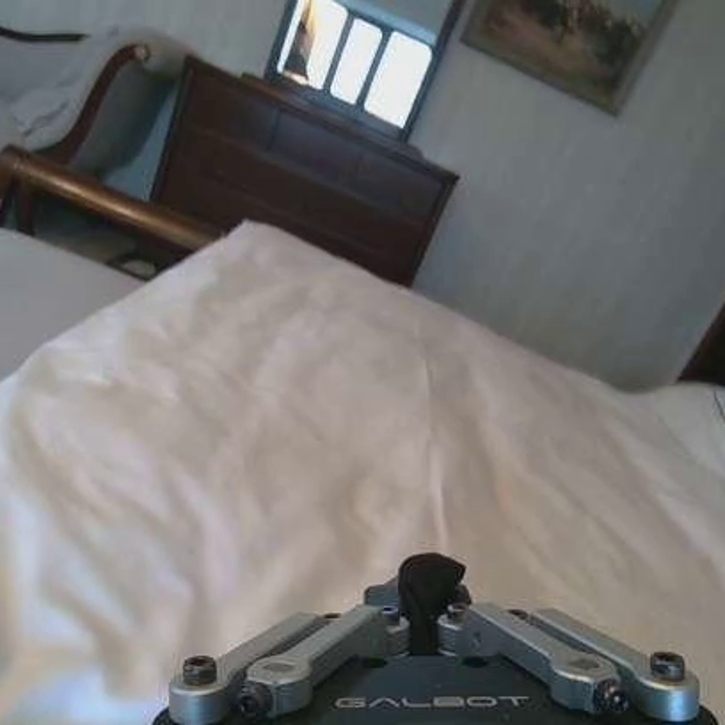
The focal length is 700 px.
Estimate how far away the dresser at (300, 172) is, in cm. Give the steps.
Real span ~ 113.2 cm
Opposite edges: (169, 131), (439, 215)
Span in the image = sqrt((439 - 169)**2 + (215 - 131)**2) = 283 px
Depth = focal length * real span / span in the image = 700 * 113.2 / 283 = 280.0 cm
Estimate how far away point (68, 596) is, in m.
0.396
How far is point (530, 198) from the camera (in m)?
3.323
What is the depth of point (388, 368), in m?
0.969
